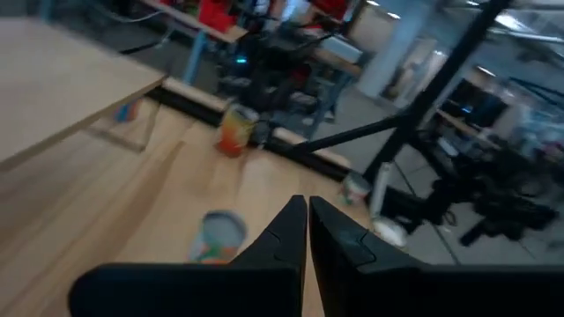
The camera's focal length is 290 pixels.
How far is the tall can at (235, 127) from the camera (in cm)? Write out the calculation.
Physical span: about 11.1 cm
Endpoints: (224, 153), (245, 107)
Apparent span = sqrt((245 - 224)^2 + (153 - 107)^2) = 51 px
Distance = focal length * physical span / apparent span = 290 * 11.1 / 51 = 63.1 cm
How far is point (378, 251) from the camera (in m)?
0.06
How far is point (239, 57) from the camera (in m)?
0.53
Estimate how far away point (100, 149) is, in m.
0.47
